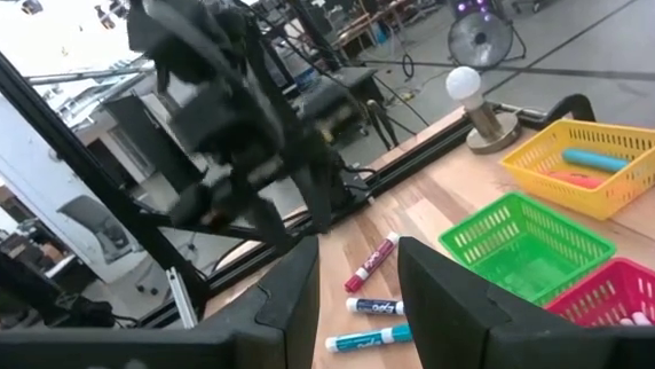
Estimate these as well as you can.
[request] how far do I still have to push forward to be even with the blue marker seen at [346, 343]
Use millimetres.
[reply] 269
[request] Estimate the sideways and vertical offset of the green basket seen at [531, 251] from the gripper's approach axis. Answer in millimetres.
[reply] right by 238 / down by 172
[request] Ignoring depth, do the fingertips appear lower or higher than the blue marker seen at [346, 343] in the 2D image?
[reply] higher
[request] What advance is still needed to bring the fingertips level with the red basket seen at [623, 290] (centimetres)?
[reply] 16.8
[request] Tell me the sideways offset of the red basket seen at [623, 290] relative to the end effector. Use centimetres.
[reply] right by 24.6
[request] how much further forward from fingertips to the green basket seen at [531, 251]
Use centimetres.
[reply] 28.8
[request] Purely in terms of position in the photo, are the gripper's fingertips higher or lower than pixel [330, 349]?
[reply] higher
